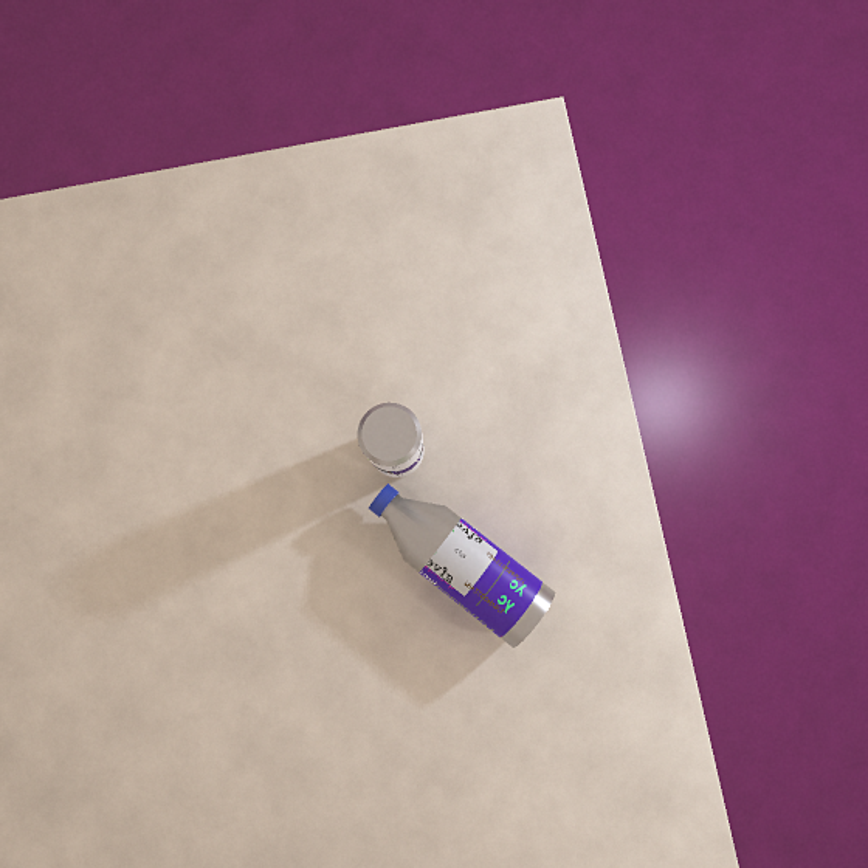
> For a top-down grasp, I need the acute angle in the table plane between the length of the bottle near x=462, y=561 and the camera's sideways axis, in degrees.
38
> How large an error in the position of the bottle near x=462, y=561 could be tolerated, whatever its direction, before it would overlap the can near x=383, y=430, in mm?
9
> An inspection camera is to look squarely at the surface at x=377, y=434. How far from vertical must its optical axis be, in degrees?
0
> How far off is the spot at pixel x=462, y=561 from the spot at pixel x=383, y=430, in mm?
145
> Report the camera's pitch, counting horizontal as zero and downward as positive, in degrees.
83
